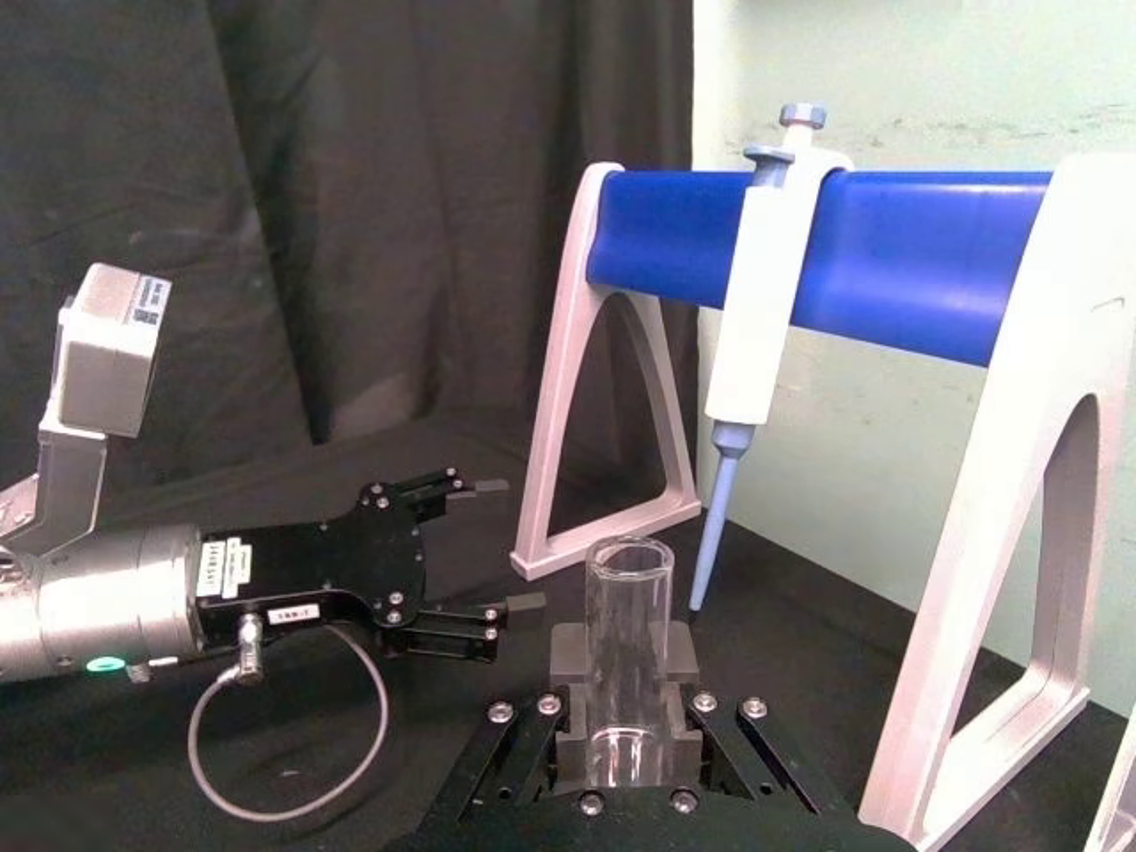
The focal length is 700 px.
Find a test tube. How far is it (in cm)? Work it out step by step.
Location: (622, 764)
Opposite edges: (590, 662), (666, 662)
Span in pixels = 666 − 590 = 76 px
Real span ≈ 1.6 cm
Distance from the camera = focal length × real span ÷ span in pixels = 700 × 1.6 ÷ 76 = 14.7 cm
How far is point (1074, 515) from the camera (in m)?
0.298
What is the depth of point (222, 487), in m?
0.661
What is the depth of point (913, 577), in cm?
78.0
